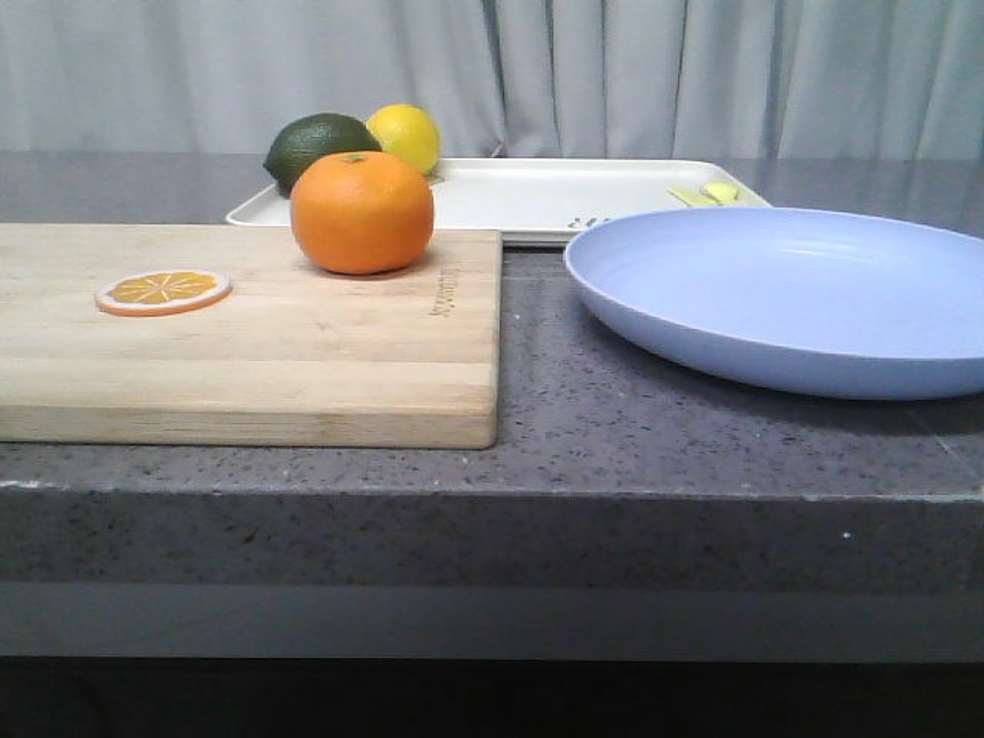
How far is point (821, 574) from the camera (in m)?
0.25
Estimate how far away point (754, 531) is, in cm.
24.7
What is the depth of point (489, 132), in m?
0.82
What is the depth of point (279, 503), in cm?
24.5
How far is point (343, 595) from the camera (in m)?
0.28
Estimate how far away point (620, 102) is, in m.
0.81
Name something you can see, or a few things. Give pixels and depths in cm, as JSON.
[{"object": "orange fruit", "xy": [354, 212], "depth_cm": 36.2}, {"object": "yellow lemon", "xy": [402, 131], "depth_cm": 63.8}, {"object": "grey curtain", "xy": [495, 79], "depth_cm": 79.9}, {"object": "dark green lime", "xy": [305, 140], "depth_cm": 58.4}, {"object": "orange slice", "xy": [126, 302], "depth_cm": 33.4}, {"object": "yellow plastic spoon", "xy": [721, 192], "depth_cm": 60.1}]
